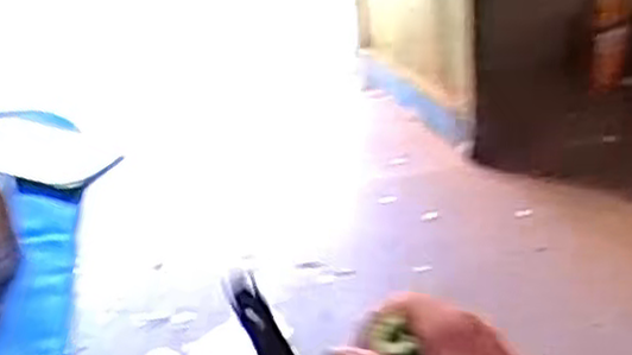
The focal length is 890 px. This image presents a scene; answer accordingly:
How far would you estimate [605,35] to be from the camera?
5.834 ft

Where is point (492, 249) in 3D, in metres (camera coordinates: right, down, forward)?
(0.307, 0.126, 1.600)

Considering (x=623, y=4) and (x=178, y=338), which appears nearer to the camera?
(x=178, y=338)

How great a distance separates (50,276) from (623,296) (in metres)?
1.176

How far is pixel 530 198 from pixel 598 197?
0.122 metres

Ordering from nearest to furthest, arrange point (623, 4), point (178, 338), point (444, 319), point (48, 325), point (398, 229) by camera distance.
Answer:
point (444, 319) < point (48, 325) < point (178, 338) < point (398, 229) < point (623, 4)

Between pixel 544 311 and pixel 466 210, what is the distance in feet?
0.733

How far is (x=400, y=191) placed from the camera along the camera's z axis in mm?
1689

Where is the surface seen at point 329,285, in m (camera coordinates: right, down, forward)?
(0.022, 0.185, 1.538)

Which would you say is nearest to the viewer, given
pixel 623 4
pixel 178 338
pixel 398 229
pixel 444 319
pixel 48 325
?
pixel 444 319

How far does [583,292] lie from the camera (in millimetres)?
1564

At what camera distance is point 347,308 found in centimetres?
151.7

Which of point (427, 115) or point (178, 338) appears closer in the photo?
point (178, 338)

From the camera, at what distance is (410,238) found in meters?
1.616

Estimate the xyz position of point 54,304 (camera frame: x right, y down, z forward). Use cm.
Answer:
(-18.0, 8.8, 59.9)

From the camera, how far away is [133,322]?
1.532 meters

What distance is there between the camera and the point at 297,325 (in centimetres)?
148.2

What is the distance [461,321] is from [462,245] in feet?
3.764

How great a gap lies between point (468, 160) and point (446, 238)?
195 mm

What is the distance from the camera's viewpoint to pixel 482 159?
5.733ft

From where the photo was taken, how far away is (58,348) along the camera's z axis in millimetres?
565

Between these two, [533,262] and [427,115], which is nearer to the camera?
[533,262]

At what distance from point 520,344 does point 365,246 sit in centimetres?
31.0
